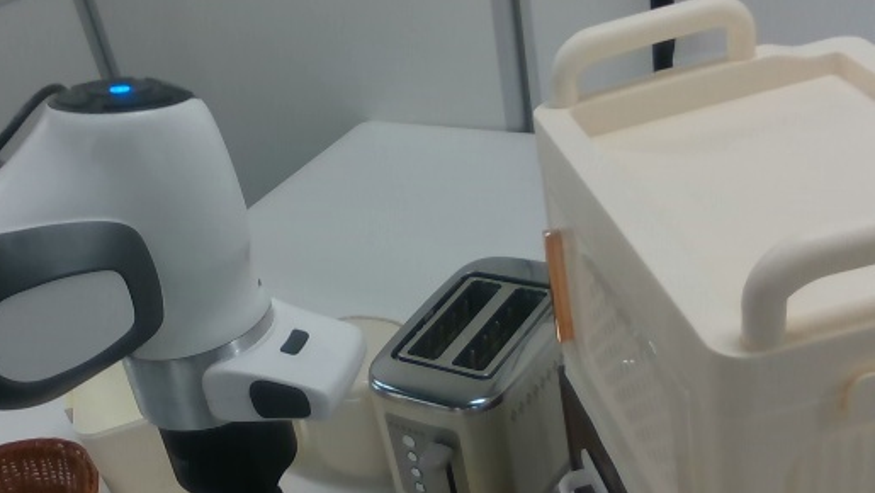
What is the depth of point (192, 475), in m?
0.576
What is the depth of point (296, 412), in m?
0.530
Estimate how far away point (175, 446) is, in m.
0.570
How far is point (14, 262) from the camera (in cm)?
45.2
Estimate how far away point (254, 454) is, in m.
0.570
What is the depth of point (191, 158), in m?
0.484
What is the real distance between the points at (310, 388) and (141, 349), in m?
0.088
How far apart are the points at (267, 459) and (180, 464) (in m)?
0.049
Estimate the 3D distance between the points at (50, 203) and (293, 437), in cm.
20.7
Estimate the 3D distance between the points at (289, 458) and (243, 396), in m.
0.075
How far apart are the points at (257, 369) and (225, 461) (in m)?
0.069
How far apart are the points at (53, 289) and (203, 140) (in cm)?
10.1
